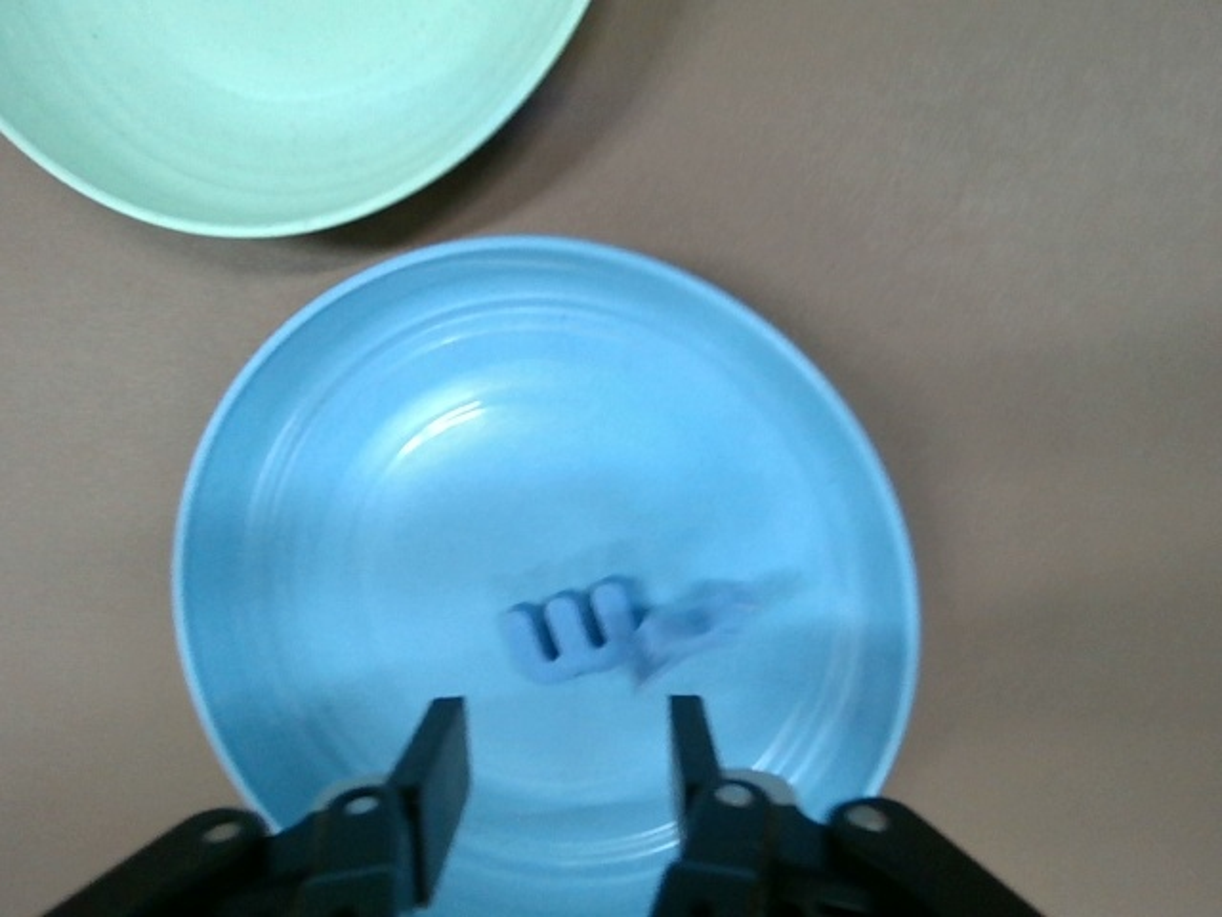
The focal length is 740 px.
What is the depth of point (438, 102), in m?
0.193
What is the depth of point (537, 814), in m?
0.215
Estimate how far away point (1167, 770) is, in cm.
19.9
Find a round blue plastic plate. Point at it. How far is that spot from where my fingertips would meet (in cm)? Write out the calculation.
Where the fingertips would meet: pixel (566, 730), depth ≈ 16.4 cm
Round blue plastic plate: pixel (344, 497), depth ≈ 21.1 cm
Ahead = object depth - fingertip depth = 21.1 - 16.4 = 4.7 cm
Right of the fingertips ≈ -6.7 cm
Down from the fingertips ≈ -4.9 cm
Straight-line distance = sqrt(ahead^2 + right^2 + down^2) = sqrt(4.7^2 + (-6.7)^2 + (-4.9)^2) = 9.5 cm
